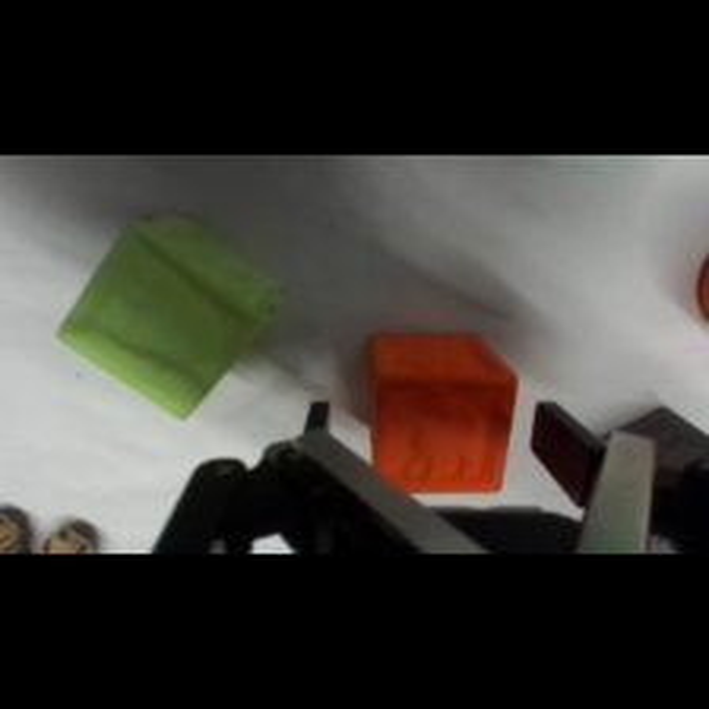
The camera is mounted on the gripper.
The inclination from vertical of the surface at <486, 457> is 89°.
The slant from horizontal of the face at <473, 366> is 87°.
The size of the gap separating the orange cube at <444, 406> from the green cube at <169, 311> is 1.7 inches.
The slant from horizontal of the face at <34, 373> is 0°.
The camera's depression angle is 70°.
